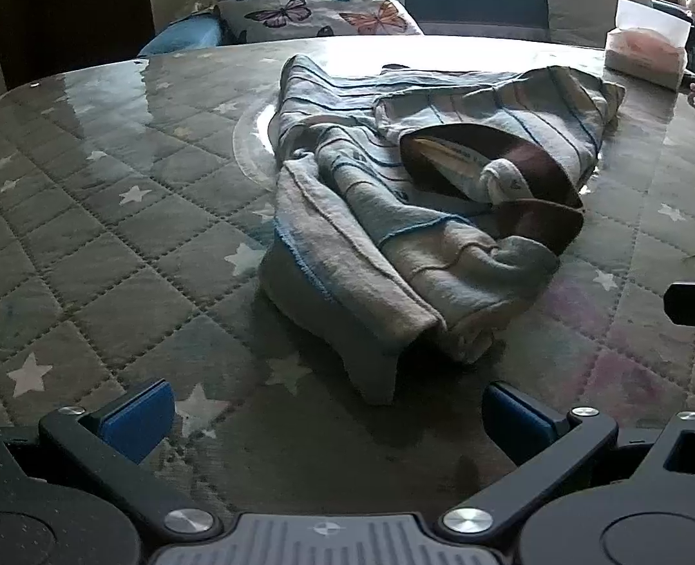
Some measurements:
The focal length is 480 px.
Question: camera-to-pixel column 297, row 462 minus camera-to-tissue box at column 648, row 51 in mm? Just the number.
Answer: -364

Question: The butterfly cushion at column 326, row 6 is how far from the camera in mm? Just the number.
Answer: 1471

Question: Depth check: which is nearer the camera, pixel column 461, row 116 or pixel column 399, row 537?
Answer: pixel column 399, row 537

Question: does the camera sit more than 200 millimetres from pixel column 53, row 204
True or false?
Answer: True.

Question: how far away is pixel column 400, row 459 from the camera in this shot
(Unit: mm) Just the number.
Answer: 168

